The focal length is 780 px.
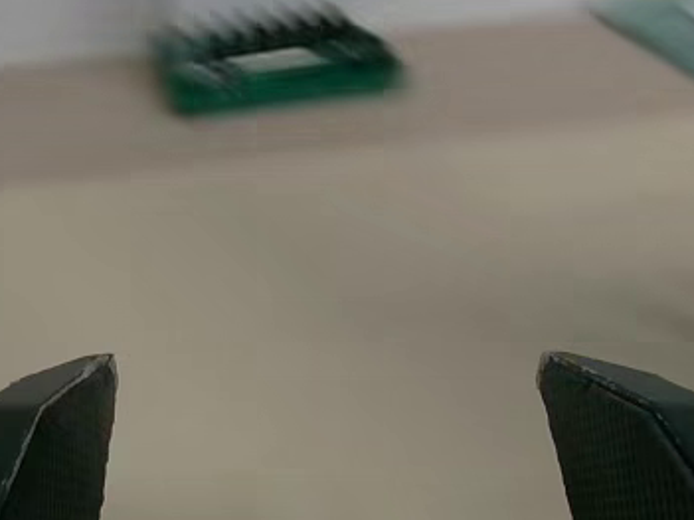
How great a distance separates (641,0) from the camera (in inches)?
24.85

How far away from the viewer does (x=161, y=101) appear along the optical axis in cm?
49.9

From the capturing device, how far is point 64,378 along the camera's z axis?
0.09 meters

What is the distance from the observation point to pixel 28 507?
65 mm

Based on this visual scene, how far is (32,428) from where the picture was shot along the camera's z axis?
69mm
